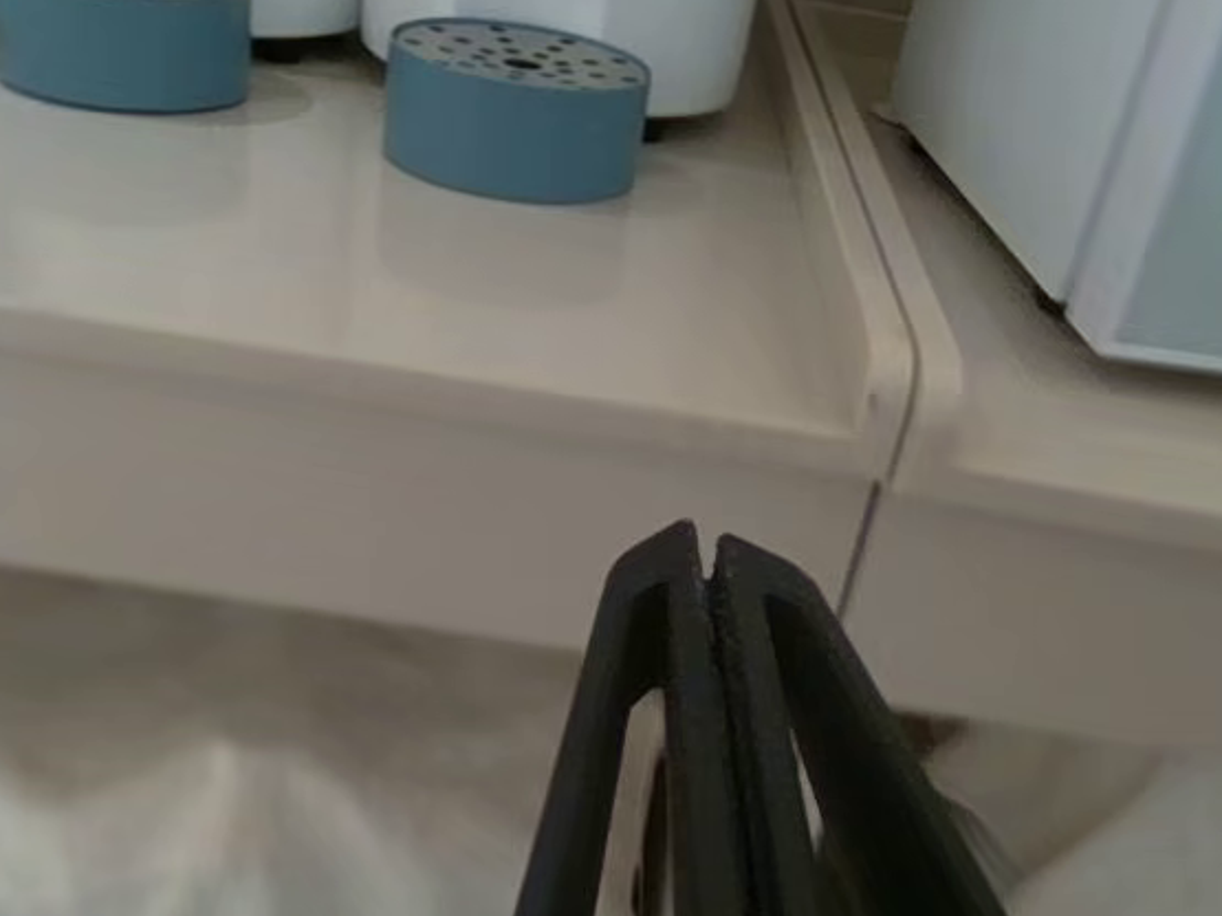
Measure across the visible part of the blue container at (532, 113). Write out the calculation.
Actual size ≈ 11.2 cm
Endpoints: (388, 93), (640, 129)
Size in the image = sqrt((640 - 388)^2 + (129 - 93)^2) = 255 px
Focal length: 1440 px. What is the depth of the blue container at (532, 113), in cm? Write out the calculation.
Depth = focal length * actual size / size in the image = 1440 * 11.2 / 255 = 63.2 cm
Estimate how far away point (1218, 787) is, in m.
0.681
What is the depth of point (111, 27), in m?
0.636
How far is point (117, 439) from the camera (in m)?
0.493
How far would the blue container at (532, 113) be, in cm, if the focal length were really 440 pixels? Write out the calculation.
Depth = focal length * actual size / size in the image = 440 * 11.2 / 255 = 19.3 cm
